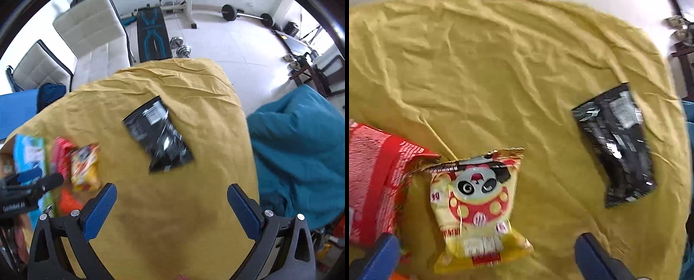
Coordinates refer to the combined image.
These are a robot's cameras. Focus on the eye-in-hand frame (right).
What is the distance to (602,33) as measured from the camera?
27.7 centimetres

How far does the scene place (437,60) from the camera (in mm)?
196

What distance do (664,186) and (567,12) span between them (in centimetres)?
25.8

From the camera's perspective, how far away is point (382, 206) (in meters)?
0.154

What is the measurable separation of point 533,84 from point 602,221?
167 mm

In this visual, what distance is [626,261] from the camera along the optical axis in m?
0.252

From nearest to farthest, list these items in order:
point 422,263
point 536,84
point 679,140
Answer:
point 422,263
point 536,84
point 679,140

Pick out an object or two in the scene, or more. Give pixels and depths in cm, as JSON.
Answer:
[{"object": "table", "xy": [484, 62], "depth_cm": 21.2}]

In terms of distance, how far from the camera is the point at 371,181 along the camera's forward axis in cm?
15.5

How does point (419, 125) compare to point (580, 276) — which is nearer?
point (419, 125)

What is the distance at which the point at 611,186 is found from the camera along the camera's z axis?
251 millimetres

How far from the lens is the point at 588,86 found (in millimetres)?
249

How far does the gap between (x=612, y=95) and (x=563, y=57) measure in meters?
0.071

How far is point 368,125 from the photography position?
0.169 meters

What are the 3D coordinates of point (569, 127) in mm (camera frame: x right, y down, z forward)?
(50, -13, 237)

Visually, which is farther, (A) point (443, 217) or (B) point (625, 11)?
(B) point (625, 11)

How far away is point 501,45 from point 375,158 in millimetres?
157

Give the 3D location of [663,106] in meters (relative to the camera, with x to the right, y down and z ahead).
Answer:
(0.210, -0.055, 0.297)
